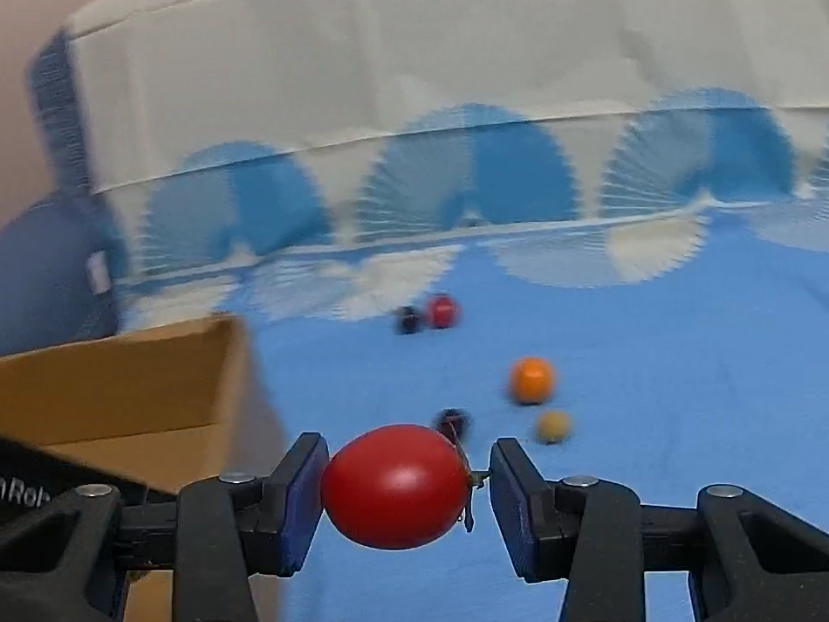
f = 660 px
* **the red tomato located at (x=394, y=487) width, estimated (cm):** 3.0
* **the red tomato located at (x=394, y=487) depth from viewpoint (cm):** 12.7
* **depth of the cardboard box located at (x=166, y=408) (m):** 0.540
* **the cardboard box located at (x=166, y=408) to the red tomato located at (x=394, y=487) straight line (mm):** 467
